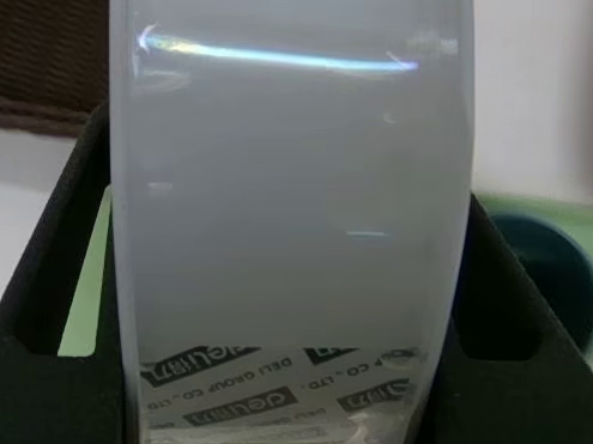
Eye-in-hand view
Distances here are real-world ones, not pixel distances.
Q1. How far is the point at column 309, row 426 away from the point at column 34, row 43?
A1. 49.4 cm

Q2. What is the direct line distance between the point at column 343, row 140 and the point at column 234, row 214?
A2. 1.2 cm

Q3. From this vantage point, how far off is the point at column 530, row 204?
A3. 42.4 cm

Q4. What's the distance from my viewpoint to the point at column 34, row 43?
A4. 52.0 cm

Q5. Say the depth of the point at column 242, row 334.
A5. 7.6 cm

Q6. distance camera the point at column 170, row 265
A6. 7.1 cm

